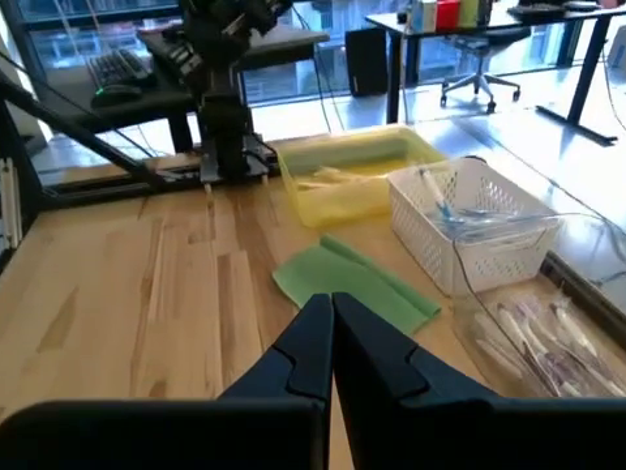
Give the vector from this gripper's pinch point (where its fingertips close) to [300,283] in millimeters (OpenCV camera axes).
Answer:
(-23, 44, 430)

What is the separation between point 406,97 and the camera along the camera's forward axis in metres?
3.68

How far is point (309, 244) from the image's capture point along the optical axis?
616mm

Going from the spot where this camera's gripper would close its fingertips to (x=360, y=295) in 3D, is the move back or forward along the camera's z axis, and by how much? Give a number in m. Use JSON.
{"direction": "forward", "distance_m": 0.398}

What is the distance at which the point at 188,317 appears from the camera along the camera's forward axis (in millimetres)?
504

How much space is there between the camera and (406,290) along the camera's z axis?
0.51 meters

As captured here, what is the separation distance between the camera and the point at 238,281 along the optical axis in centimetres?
55.7

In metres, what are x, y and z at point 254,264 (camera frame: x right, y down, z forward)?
(-0.081, 0.041, 0.585)

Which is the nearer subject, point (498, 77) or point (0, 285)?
point (0, 285)

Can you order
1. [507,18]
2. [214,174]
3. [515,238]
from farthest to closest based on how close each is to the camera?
[507,18] → [214,174] → [515,238]

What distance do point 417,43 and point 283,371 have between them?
3.95m

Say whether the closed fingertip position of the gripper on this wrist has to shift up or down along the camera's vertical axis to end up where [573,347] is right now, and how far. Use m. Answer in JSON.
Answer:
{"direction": "down", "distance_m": 0.090}

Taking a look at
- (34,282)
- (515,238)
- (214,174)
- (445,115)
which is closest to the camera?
(515,238)

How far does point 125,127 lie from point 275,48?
459 mm

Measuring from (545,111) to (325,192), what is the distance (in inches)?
129.76

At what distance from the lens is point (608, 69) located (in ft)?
12.73

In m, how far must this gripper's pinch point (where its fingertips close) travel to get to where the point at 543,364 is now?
0.36

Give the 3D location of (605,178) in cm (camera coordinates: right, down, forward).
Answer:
(164.0, -31.8, 242.0)

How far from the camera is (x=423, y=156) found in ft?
2.44

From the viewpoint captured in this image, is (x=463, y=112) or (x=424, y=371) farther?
(x=463, y=112)

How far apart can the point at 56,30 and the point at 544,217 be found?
3.69 m

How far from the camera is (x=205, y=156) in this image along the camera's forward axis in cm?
84.6

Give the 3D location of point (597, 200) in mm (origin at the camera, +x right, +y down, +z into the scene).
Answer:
(1475, -179, 2235)

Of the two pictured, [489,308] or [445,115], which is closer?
[489,308]

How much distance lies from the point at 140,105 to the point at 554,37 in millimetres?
4085

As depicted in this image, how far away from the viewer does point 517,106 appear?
345.2 cm

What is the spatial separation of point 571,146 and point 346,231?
108.13 inches
